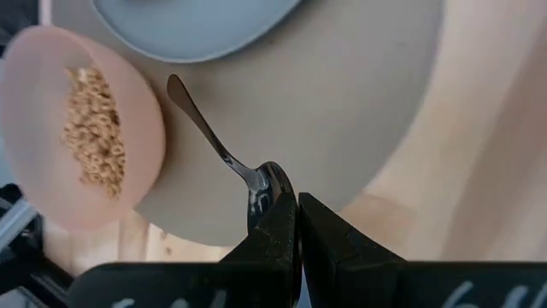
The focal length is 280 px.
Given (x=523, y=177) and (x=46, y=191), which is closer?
(x=523, y=177)

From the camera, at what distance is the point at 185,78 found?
0.821 ft

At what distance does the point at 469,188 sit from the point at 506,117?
0.159ft

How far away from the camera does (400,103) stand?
7.37 inches

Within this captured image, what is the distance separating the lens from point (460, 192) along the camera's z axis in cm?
18.3

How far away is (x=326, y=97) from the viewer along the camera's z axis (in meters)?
0.205

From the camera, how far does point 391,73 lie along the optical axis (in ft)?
0.608

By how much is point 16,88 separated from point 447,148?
0.363m

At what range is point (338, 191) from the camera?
0.215m

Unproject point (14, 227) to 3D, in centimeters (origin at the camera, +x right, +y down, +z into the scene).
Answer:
(-34.4, 9.5, 36.8)

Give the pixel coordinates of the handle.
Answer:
(198, 120)

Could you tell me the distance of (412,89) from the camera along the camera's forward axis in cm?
18.3

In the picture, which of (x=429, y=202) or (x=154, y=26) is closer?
(x=429, y=202)

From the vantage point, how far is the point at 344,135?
0.205 m

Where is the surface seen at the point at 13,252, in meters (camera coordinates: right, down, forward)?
(-0.349, 0.131, 0.373)

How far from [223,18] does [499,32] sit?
184mm

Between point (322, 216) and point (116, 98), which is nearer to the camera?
point (322, 216)

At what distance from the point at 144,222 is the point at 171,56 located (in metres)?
0.183
